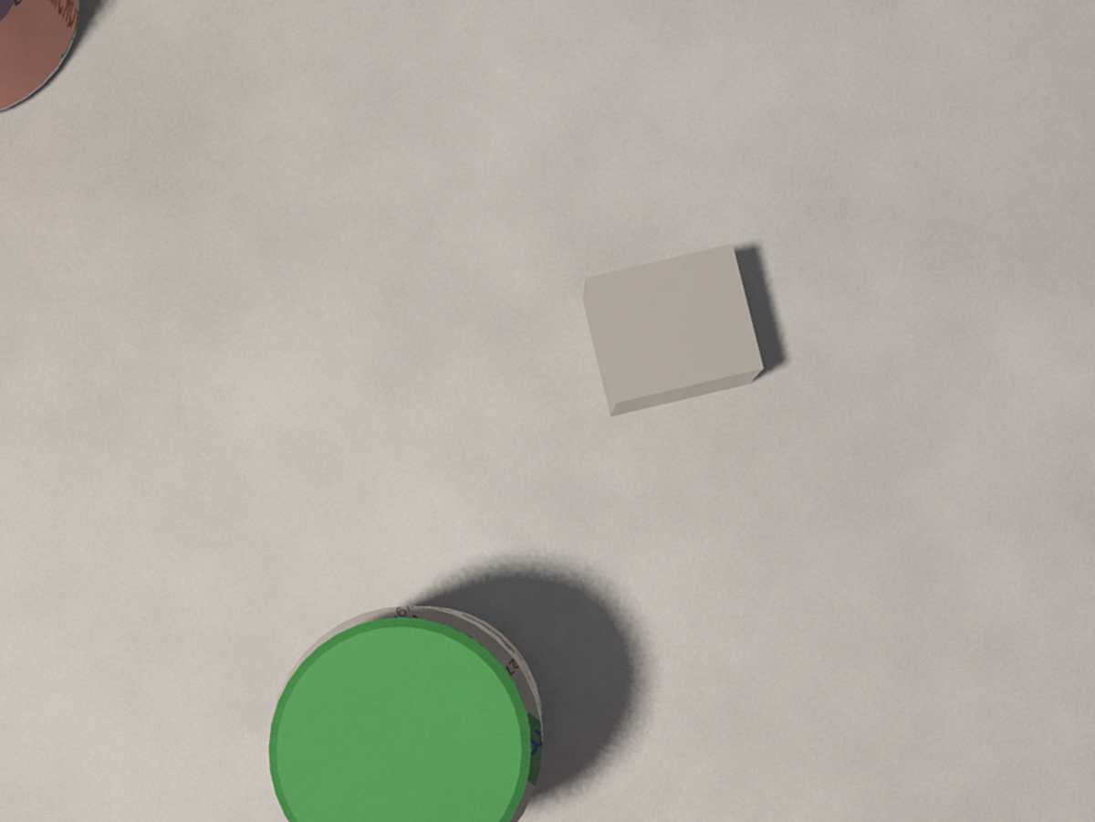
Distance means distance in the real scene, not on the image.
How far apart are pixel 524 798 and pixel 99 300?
0.636 feet

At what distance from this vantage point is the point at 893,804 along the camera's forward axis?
50.4 centimetres

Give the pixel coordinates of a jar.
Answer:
(407, 722)

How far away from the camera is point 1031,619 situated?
0.509 metres

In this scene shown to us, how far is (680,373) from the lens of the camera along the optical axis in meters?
0.481

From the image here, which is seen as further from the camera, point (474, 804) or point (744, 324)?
point (744, 324)

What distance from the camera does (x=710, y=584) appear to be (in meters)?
0.510

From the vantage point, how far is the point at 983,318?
0.517 metres

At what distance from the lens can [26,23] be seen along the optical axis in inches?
19.07

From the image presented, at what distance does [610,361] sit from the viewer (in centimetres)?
48.1

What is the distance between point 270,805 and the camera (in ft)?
1.650

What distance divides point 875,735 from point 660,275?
0.450ft

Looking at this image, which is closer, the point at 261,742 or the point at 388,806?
the point at 388,806

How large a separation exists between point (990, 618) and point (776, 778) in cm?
7.2

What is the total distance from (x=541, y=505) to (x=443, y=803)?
12.9 centimetres

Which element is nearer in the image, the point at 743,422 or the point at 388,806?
the point at 388,806

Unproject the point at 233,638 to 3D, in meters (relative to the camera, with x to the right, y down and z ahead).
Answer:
(-0.085, 0.061, 0.508)

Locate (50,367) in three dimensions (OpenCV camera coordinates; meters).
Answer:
(-0.136, -0.012, 0.515)
